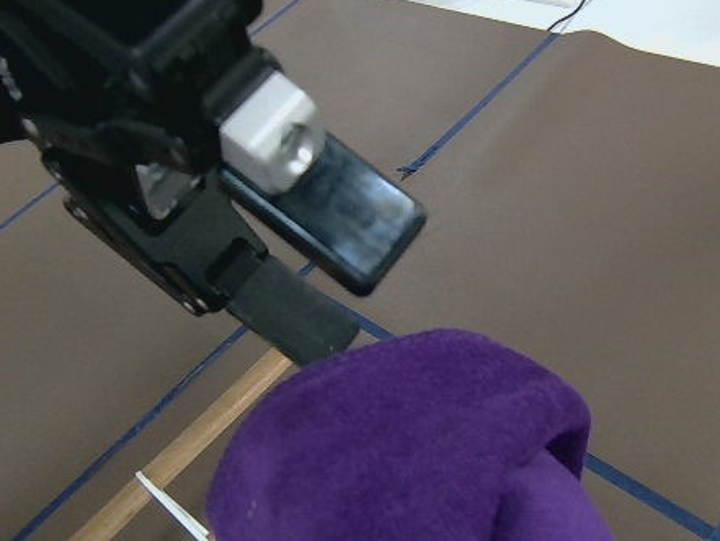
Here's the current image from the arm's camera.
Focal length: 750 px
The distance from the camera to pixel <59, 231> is 86.5 cm.
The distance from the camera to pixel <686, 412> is 48.3 cm.
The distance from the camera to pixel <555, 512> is 14.5 cm.
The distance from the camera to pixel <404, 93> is 83.3 cm.
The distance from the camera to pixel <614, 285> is 57.0 cm.
